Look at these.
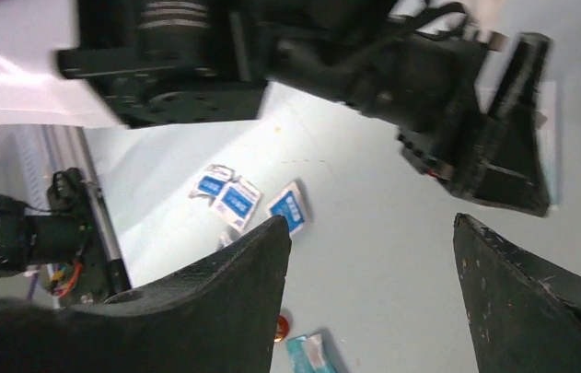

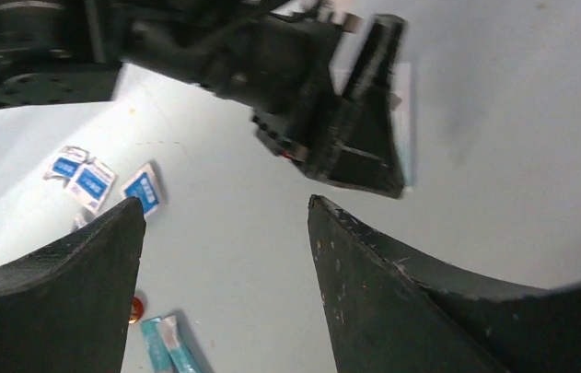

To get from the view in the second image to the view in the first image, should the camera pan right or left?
left
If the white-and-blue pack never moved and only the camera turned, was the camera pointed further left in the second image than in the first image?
no
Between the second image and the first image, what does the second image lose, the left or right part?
left
